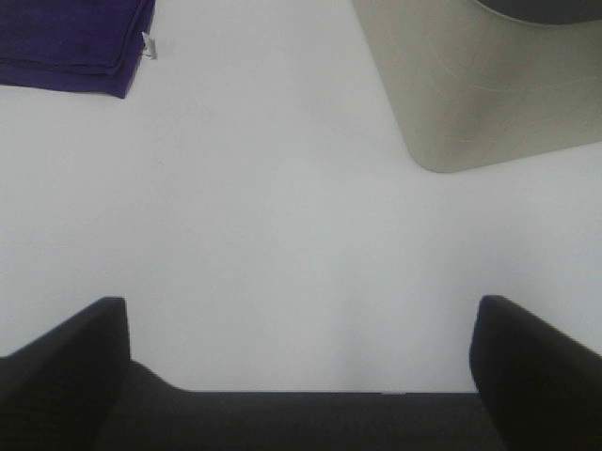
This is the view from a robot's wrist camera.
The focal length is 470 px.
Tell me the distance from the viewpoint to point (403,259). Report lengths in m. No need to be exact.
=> 0.39m
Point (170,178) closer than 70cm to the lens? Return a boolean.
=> True
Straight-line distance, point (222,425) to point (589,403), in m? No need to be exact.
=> 0.30m
